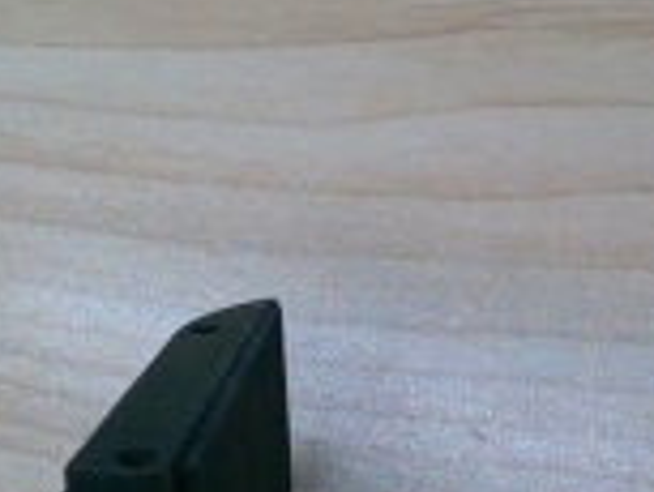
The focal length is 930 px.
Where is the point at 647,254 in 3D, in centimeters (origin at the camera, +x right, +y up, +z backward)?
(4.2, -0.1, -11.8)

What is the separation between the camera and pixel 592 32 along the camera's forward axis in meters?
0.142

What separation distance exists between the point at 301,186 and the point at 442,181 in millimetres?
19

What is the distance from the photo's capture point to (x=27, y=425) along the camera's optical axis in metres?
0.115

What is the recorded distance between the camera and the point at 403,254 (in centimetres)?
12.2

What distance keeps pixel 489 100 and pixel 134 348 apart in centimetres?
6.1

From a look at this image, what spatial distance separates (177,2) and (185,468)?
103 millimetres

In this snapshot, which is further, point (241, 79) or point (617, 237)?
point (241, 79)

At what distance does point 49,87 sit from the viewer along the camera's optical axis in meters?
0.147

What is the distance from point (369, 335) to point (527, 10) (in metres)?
0.062

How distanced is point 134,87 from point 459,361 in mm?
66

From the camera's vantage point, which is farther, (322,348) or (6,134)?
(6,134)

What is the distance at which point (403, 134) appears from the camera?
13.4 centimetres

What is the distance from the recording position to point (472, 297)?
11.7cm

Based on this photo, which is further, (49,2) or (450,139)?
(49,2)

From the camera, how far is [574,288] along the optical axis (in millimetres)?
116

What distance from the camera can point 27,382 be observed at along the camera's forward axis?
0.118 meters

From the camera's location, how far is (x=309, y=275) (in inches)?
4.80

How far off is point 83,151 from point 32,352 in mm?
32

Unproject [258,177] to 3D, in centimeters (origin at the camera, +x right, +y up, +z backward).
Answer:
(-0.9, 0.9, -13.2)

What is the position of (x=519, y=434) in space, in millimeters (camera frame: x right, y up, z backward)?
(23, -22, -105)
